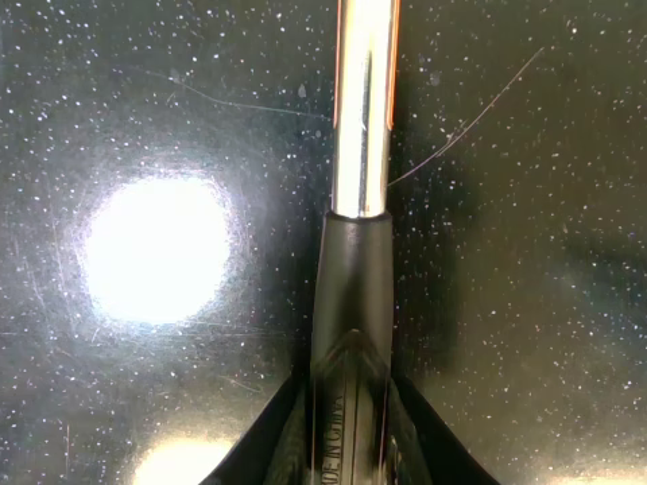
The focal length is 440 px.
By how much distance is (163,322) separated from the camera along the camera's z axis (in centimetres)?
9.3

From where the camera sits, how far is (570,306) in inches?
3.54

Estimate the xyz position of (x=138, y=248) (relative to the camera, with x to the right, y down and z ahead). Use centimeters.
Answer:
(-3.7, 0.1, 9.0)

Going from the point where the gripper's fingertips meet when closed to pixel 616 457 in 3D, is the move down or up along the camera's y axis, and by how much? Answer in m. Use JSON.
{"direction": "down", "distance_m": 0.018}

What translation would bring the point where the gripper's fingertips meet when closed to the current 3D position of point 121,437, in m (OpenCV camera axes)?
(-0.050, 0.012, 0.001)

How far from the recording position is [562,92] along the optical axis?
0.265 ft

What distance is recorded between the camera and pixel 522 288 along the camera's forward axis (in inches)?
3.52

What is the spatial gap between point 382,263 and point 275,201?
2.4 cm

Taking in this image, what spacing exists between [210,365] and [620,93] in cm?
9.8

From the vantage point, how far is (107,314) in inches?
3.68

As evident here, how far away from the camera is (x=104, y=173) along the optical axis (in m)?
0.09

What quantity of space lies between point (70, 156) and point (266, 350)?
0.05 metres

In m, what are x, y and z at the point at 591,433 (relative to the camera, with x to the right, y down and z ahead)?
(0.061, 0.043, 0.096)

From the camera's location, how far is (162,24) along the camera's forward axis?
0.08m

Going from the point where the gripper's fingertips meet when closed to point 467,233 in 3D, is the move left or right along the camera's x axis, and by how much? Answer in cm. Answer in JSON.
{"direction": "right", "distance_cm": 2.4}

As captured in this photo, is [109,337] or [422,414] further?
[109,337]

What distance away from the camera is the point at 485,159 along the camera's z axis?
3.30 inches

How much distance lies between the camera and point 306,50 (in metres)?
0.08

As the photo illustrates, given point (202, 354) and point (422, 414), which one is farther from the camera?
point (202, 354)

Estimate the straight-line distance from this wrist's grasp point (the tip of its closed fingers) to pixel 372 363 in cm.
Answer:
1.8

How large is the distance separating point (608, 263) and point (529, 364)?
27 millimetres

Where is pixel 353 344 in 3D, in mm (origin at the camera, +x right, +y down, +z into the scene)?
(6, 19, 83)

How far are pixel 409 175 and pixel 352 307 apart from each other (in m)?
0.03

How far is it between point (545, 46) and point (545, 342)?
0.06 metres
